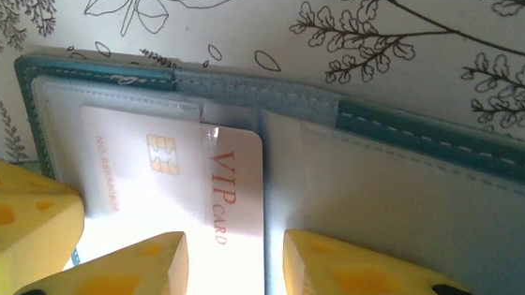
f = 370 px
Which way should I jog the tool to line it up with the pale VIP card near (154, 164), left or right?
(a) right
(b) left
b
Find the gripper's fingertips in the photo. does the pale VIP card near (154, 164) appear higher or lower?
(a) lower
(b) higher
b
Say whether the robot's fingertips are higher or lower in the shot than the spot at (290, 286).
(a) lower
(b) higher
b
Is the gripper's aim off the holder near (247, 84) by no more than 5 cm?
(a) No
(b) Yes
b
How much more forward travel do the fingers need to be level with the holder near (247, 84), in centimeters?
1.2 cm
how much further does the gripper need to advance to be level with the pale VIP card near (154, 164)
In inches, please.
0.6 in
